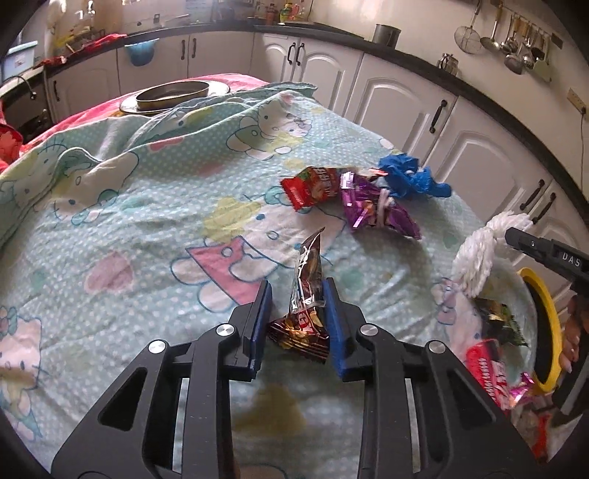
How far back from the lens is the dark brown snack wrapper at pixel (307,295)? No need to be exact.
Maybe 11 cm.
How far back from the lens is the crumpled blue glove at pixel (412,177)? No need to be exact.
Maybe 19 cm.
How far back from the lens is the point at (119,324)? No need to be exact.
Maybe 9 cm.
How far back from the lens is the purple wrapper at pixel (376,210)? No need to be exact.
Maybe 17 cm.
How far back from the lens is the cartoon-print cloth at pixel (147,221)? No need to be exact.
Maybe 13 cm.
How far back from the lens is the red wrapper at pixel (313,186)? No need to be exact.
Maybe 17 cm.
